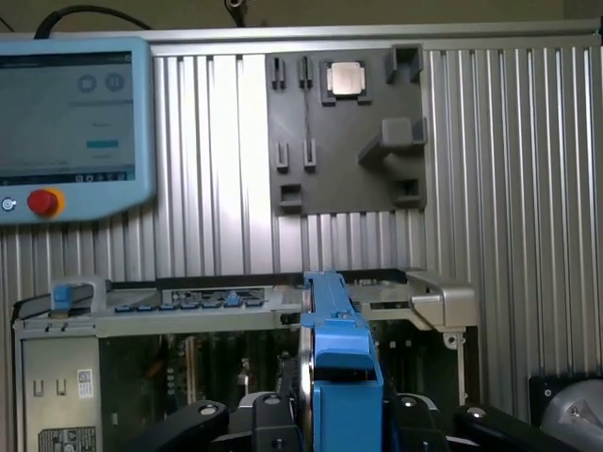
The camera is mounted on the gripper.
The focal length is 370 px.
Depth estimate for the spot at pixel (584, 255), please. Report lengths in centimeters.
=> About 50.8 cm.
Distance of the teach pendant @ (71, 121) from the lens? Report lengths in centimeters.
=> About 45.8 cm.
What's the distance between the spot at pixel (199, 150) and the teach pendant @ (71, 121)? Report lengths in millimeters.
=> Roughly 158 mm in a straight line.
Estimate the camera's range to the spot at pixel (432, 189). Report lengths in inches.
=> Maybe 19.9 in.
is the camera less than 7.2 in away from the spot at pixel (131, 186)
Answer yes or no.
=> No
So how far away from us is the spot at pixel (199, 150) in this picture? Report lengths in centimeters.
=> That's 49.6 cm.
